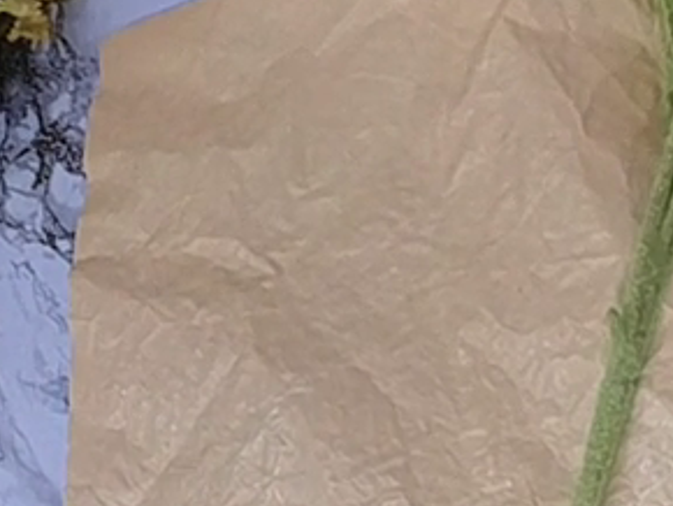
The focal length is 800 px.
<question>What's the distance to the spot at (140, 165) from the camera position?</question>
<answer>Approximately 31.3 cm.</answer>
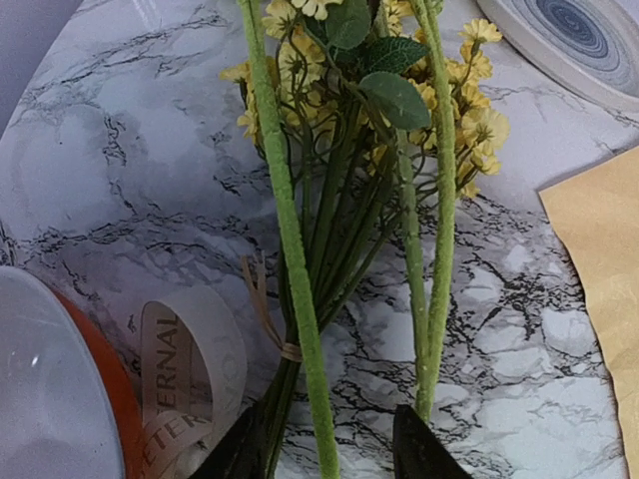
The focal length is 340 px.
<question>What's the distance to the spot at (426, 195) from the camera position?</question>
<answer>Approximately 14.9 cm.</answer>
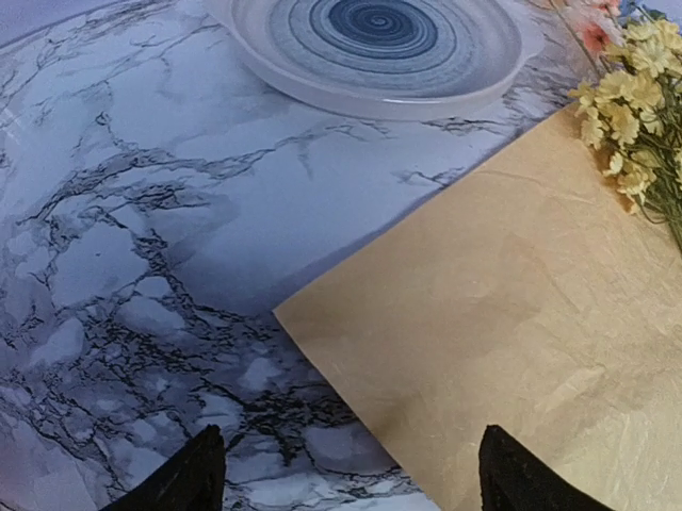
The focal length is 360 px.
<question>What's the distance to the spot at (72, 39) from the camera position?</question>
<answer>Approximately 19.7 cm.</answer>
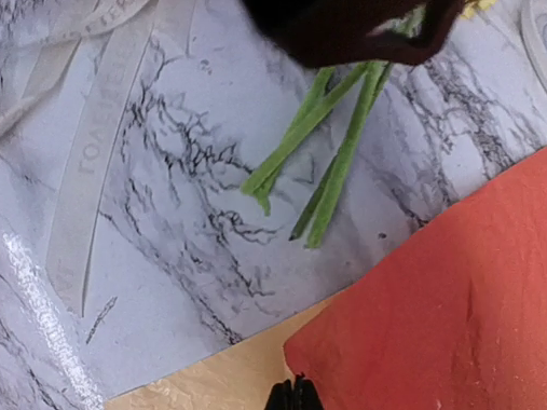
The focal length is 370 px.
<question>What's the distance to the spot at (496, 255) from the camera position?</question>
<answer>Approximately 22.2 cm.</answer>
